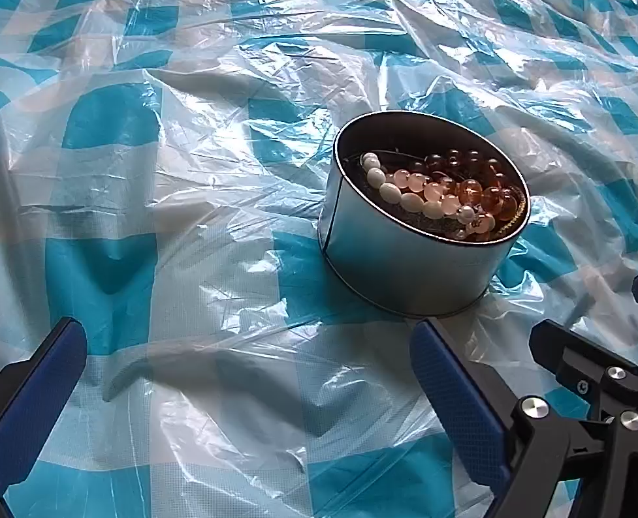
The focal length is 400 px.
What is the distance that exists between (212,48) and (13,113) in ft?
0.546

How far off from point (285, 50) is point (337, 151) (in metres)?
0.157

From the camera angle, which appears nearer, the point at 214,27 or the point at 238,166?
the point at 238,166

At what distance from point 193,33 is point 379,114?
232mm

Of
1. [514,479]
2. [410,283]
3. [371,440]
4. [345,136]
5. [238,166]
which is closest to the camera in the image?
[514,479]

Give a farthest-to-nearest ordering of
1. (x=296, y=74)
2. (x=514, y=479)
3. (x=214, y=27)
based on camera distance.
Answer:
(x=214, y=27) → (x=296, y=74) → (x=514, y=479)

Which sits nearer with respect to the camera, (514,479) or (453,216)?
(514,479)

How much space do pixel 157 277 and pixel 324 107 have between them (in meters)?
0.165

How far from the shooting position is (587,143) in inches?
9.60

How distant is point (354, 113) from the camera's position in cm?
26.4

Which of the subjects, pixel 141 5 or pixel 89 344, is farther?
pixel 141 5

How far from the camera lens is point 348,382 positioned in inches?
5.99

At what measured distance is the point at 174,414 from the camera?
0.138m

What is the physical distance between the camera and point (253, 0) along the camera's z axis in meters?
0.371

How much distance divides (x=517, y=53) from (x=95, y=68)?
0.418 meters

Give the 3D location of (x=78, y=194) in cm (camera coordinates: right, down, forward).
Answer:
(-11.7, -3.0, 17.0)

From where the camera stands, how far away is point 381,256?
0.163 metres

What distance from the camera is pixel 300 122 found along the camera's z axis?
250 millimetres

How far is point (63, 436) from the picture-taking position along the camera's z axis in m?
0.126

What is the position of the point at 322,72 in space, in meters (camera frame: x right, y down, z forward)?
(0.006, -0.137, 0.278)

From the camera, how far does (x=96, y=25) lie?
313 millimetres

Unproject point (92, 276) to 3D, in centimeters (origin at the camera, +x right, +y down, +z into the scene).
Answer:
(-10.3, 1.1, 16.4)

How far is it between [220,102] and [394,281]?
0.520ft
